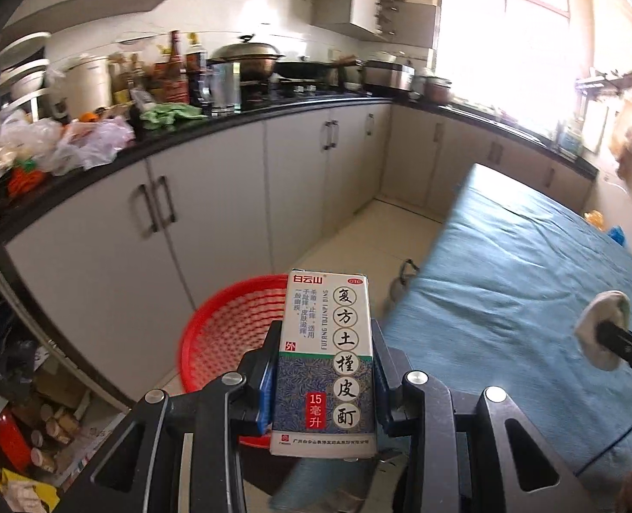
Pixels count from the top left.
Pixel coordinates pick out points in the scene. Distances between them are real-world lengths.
The straight-line distance between the spot at (450, 337) and the spot at (225, 171) is 27.8 inches.
The spot at (494, 196) has a depth from the camera of 17.3 inches.
The camera's distance to the spot at (380, 57) comes out to 54.3 inches.
The photo places the spot at (482, 273) at a depth of 9.9 inches.
The spot at (535, 162) appears at a camera distance of 43.9 inches.
